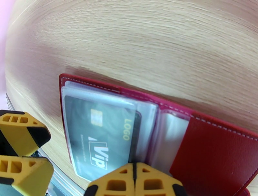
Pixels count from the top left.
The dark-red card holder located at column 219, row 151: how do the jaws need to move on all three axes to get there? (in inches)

right 1.8, up 1.3, back 0.7

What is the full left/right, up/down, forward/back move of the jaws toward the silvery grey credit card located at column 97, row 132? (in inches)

left 1.1, up 1.0, forward 0.5

